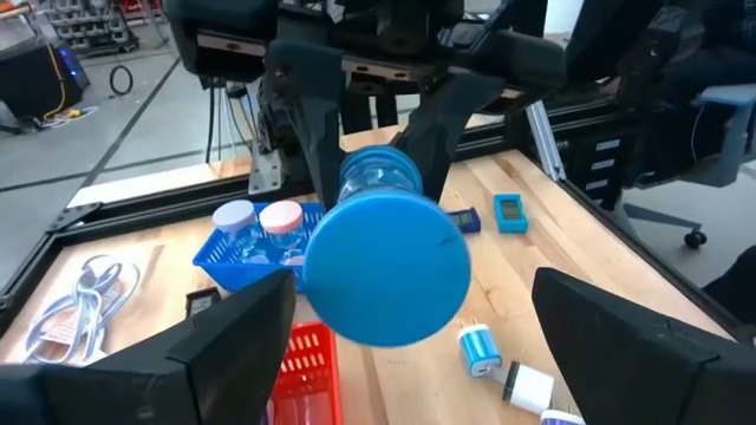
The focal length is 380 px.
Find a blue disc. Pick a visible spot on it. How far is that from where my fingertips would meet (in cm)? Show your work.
Where the fingertips would meet: pixel (416, 283), depth: about 11.0 cm
Blue disc: pixel (386, 255), depth: about 9.8 cm
Forward = object depth - fingertip depth = 9.8 - 11.0 = -1.2 cm
Right of the fingertips: about -0.9 cm
Down from the fingertips: about -0.9 cm
Total distance = sqrt(forward^2 + right^2 + down^2) = sqrt((-1.2)^2 + (-0.9)^2 + (-0.9)^2) = 1.7 cm
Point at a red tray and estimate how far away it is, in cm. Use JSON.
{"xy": [305, 396], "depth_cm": 34.0}
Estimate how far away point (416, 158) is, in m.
0.20
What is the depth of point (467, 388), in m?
0.33
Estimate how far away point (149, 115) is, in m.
3.37
